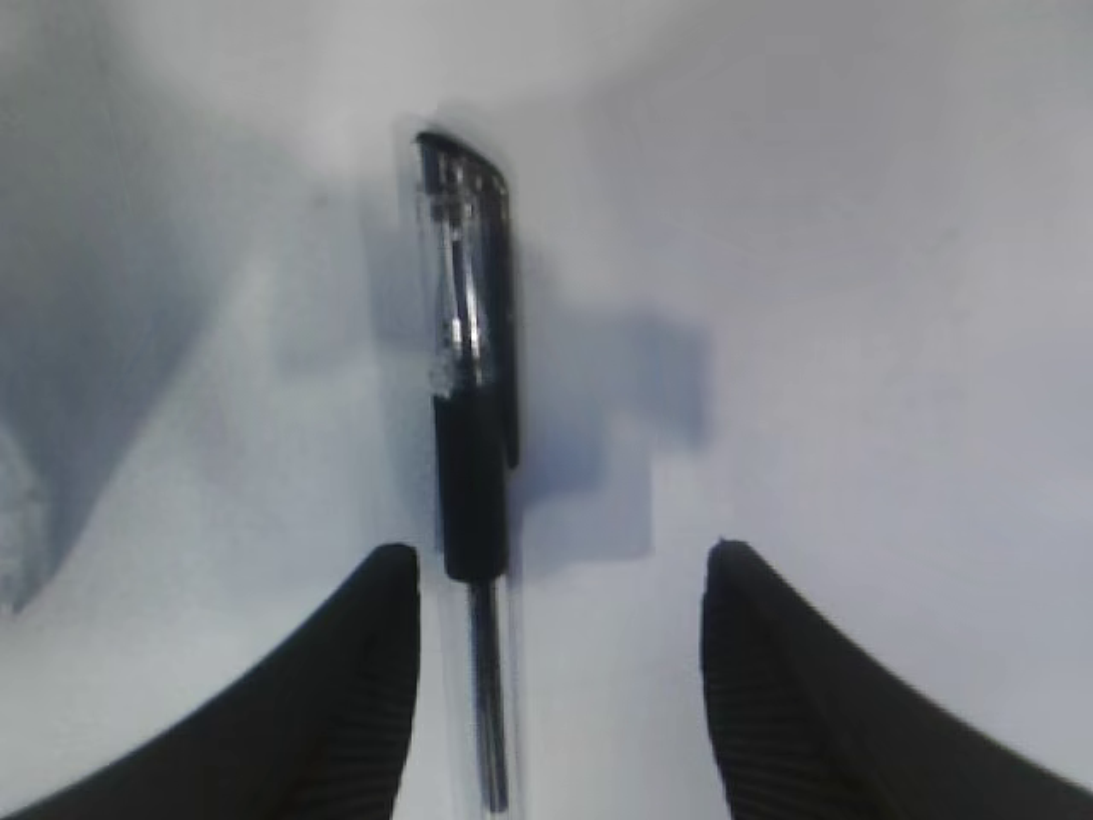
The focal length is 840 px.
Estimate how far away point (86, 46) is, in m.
0.111
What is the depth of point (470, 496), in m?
0.129
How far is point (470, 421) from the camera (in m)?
0.126
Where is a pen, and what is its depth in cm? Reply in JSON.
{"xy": [465, 195], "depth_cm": 11.8}
